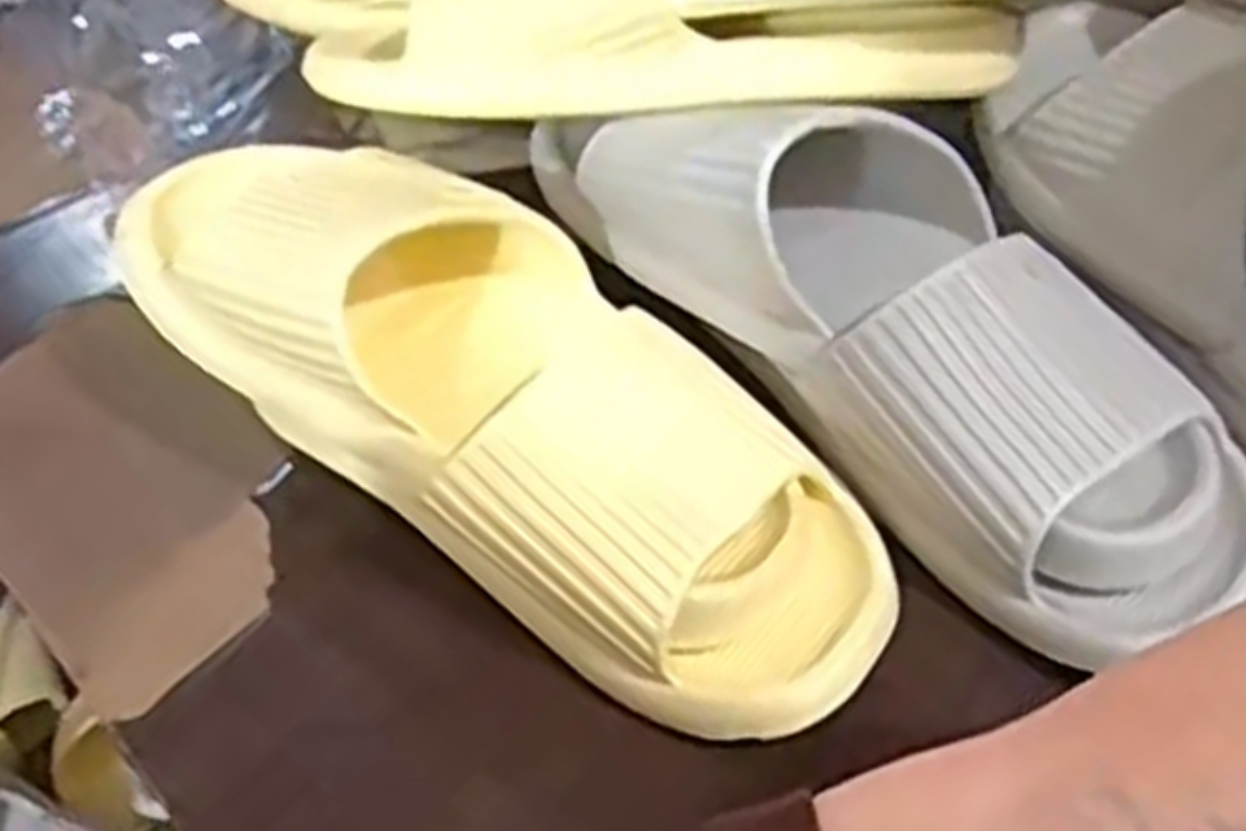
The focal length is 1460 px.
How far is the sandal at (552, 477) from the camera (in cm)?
45.8
